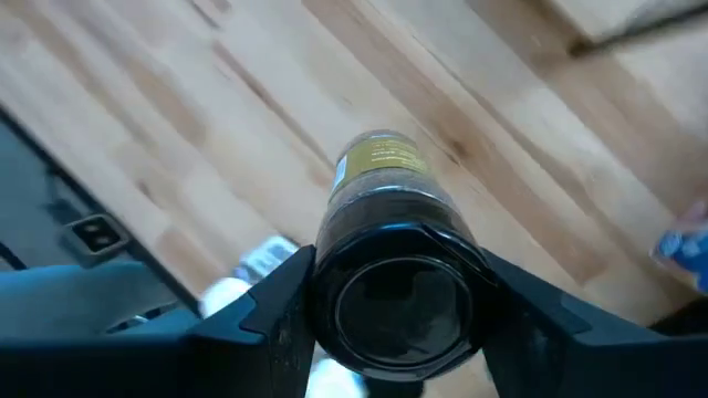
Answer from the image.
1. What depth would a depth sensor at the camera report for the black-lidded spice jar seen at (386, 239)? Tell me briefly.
Roughly 8.0 cm.
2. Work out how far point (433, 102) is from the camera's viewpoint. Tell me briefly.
The depth is 30.0 cm.
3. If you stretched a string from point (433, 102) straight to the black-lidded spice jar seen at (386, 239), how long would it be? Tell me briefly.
Close to 24.3 cm.
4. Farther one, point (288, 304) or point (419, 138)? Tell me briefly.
Point (419, 138) lies farther out.
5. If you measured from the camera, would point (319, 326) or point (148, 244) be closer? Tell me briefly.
Point (319, 326) is nearer the lens.
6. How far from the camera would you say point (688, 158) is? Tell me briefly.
It's roughly 26.6 cm from the lens.
